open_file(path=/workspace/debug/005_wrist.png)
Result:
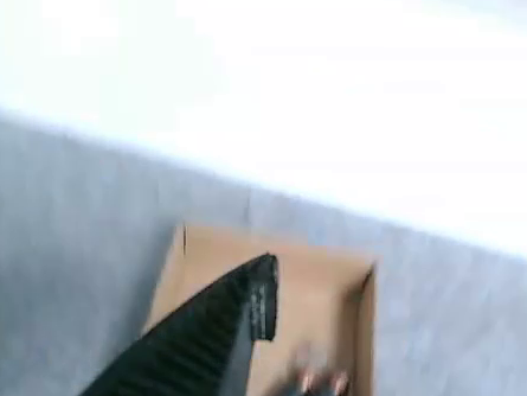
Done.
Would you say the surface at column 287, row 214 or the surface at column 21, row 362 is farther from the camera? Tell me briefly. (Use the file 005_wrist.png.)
The surface at column 287, row 214 lies farther out.
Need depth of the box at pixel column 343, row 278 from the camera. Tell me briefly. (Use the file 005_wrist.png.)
The box at pixel column 343, row 278 sits about 17.3 inches away.
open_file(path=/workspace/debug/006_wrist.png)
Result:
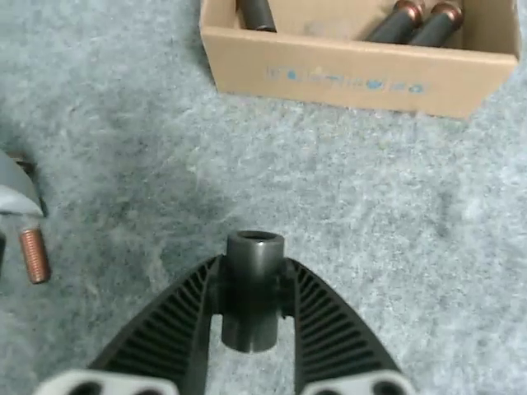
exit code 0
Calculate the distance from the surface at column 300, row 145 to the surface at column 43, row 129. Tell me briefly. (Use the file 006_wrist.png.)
Roughly 5.9 inches.
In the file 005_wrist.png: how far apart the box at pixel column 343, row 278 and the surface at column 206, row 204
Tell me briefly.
I'd say 5.6 inches.
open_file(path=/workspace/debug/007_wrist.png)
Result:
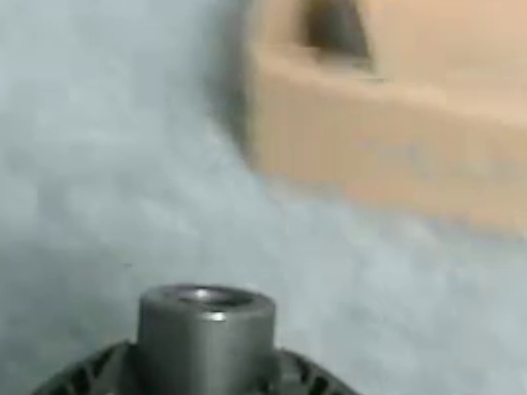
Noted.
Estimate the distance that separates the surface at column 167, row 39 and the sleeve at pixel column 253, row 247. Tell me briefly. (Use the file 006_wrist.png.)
They're about 7.2 inches apart.
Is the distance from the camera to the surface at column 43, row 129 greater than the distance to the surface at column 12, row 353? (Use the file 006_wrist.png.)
Yep.
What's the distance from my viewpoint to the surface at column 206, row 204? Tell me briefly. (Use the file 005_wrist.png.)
Approximately 19.4 inches.
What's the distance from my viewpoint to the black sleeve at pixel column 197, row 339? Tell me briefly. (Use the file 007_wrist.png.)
About 4.3 inches from the camera.
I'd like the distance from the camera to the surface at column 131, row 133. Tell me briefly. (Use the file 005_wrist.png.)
It's about 20.6 inches away.
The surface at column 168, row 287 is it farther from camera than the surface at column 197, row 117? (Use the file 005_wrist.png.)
Nope.
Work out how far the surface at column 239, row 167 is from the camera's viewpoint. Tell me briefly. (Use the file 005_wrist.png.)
Close to 20.5 inches.
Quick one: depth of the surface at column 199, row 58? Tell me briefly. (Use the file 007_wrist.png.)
Close to 11.8 inches.
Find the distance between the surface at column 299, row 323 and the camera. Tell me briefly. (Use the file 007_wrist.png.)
The surface at column 299, row 323 sits about 9.6 inches away.
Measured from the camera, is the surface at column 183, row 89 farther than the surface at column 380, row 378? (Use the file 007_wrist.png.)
Yep.
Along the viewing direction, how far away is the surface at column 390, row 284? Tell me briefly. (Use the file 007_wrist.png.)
I'd say 9.9 inches.
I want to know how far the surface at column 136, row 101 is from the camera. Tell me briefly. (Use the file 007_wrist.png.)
The camera is 11.3 inches from the surface at column 136, row 101.
